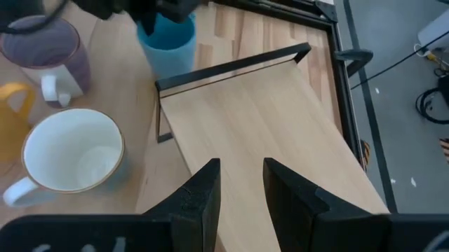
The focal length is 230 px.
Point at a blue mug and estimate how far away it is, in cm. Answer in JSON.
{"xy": [175, 32], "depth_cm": 37.3}
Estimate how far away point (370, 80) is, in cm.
187.0
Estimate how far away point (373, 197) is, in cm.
27.2
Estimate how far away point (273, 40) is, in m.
0.539
